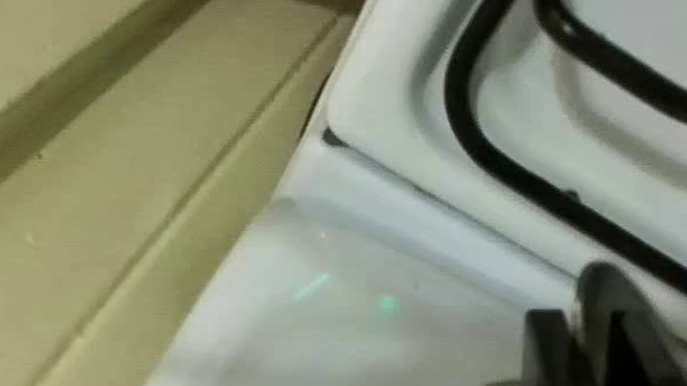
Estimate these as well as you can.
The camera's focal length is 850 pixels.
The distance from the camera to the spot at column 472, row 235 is 248 mm.
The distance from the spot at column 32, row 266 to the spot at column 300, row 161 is 111 mm.
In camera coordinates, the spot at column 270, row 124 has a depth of 414 mm.
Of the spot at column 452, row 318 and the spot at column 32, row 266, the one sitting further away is the spot at column 32, row 266.
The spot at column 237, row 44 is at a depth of 451 mm.
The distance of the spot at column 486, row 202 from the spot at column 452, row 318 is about 35 mm.
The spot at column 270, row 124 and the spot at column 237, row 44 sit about 60 mm from each other.
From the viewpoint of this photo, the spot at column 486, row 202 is 243 mm away.
